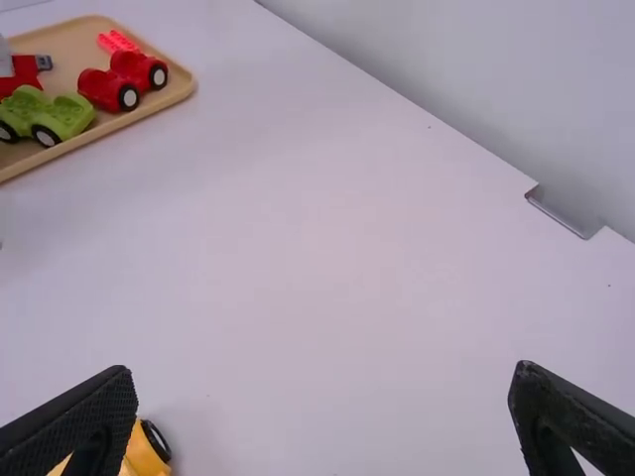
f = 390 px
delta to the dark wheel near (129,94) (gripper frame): 0.208 meters left, 0.034 meters up, 0.376 meters forward
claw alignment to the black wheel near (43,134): 0.271 meters left, 0.004 meters up
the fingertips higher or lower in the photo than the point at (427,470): higher
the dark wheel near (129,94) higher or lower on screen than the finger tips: higher
